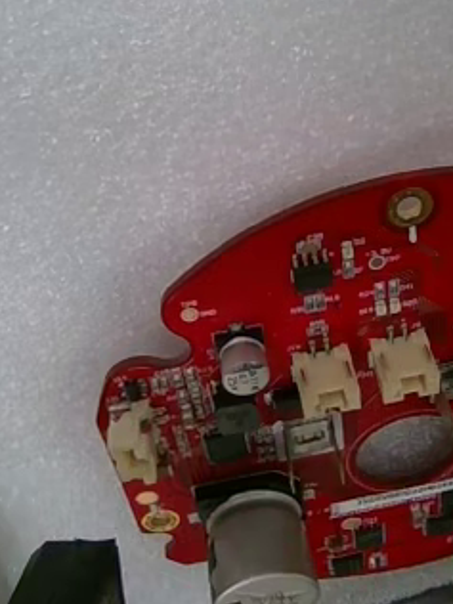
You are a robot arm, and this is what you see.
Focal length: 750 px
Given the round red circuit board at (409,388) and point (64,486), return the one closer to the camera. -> The round red circuit board at (409,388)
